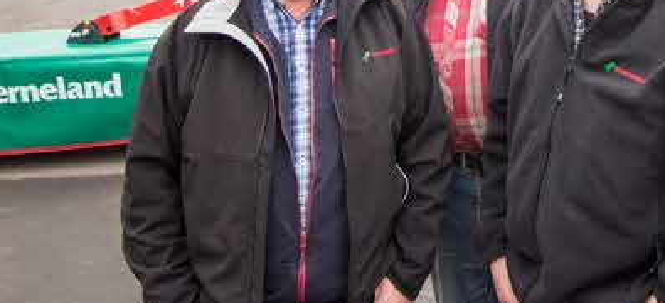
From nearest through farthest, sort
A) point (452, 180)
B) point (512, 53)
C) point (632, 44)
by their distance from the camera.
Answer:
point (632, 44) → point (512, 53) → point (452, 180)

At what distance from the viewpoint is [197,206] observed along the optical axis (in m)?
2.22

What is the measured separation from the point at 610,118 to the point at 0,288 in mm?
3148

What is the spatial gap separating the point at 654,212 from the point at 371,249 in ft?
2.03

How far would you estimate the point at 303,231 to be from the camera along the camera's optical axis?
88.4 inches

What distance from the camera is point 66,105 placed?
580 centimetres

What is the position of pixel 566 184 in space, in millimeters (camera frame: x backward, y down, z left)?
(-1961, 63, -436)

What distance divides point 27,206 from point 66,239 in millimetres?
573

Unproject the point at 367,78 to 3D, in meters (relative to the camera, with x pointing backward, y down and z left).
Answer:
(-2.23, -0.15, -0.07)

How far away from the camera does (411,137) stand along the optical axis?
2.37 meters

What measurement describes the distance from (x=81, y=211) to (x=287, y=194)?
3.19 meters

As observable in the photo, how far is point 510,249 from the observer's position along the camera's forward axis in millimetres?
2209

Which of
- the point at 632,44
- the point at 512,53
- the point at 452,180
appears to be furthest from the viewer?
the point at 452,180

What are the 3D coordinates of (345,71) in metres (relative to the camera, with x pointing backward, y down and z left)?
(-2.22, -0.17, -0.03)

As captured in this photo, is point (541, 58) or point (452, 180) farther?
point (452, 180)

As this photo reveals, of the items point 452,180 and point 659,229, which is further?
point 452,180

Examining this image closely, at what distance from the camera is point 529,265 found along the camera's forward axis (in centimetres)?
216

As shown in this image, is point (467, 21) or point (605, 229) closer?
point (605, 229)

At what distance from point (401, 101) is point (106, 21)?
3.91 meters

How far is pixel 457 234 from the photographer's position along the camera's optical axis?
8.83ft

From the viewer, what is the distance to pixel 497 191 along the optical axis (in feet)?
7.55

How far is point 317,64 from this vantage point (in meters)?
2.24

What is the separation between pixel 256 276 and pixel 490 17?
0.86 metres
